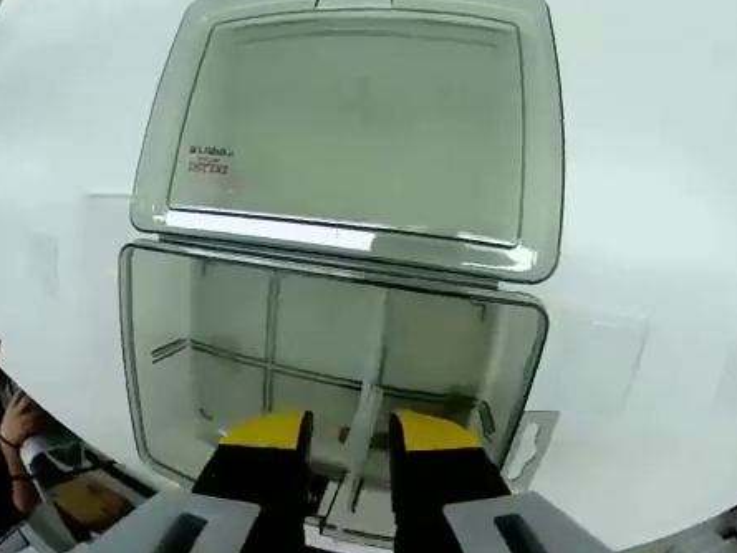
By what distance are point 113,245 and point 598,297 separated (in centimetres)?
26.8

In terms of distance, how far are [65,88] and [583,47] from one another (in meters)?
0.355

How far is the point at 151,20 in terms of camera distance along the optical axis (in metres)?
0.149

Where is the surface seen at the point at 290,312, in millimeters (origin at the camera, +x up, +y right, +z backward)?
(-17, -36, -160)

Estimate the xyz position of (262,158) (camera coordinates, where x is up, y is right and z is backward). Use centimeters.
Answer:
(4.8, -4.3, -13.1)

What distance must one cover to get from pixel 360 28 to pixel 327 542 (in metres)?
0.288

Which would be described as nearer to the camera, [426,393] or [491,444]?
[491,444]

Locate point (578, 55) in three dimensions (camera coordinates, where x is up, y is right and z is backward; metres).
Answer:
(0.104, 0.106, -0.122)

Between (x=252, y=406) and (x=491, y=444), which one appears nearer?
(x=491, y=444)

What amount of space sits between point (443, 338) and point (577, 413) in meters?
0.086

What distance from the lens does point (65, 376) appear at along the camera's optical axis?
202 mm

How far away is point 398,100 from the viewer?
0.129m

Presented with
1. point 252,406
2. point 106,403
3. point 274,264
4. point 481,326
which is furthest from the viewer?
point 106,403

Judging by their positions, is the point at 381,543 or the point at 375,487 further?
the point at 375,487

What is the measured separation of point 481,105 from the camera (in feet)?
0.402

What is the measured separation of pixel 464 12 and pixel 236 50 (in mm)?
105

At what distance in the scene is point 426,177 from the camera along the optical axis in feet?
0.427

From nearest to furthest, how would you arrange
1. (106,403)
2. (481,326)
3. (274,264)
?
(274,264) < (481,326) < (106,403)

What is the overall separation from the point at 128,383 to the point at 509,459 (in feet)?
0.540

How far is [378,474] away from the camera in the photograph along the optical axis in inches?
6.47

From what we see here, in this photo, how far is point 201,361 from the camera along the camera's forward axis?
0.563 feet

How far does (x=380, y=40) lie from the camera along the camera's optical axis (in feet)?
0.409

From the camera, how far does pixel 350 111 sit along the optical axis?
0.429 feet
